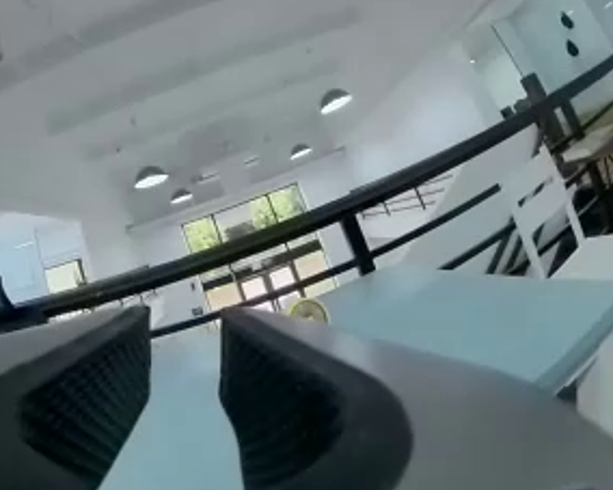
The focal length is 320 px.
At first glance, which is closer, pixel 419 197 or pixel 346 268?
pixel 346 268

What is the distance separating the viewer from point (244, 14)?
133.62 inches

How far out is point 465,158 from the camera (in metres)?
1.382

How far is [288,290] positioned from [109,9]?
3218 millimetres

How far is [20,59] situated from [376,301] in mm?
3858

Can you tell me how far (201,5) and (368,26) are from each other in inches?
125.40

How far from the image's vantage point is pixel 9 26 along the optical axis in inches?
64.93

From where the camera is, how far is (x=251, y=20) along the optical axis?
3.580 m

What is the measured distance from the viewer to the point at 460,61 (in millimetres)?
3935

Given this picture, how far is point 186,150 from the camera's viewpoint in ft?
19.083

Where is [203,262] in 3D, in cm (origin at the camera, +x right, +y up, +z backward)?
(-34.9, -7.1, -112.9)

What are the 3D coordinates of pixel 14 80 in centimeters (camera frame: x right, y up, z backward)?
(-309.9, 162.6, -222.7)

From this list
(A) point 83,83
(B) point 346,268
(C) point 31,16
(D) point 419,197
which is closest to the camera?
(B) point 346,268

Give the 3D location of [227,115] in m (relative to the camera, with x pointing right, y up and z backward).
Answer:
(-1.375, 2.360, -5.588)

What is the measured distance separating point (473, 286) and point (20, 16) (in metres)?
3.617

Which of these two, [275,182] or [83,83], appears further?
[275,182]

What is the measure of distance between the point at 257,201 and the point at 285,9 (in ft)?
14.034

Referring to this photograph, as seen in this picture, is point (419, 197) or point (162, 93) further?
point (419, 197)

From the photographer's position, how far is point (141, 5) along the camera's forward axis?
7.958ft

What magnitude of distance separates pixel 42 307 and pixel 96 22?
10.017ft

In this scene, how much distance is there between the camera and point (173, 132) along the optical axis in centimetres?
527.3

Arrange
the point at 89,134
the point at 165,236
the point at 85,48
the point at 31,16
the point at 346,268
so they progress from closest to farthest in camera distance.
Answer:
the point at 346,268 → the point at 31,16 → the point at 85,48 → the point at 89,134 → the point at 165,236

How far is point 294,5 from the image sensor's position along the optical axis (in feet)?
12.092
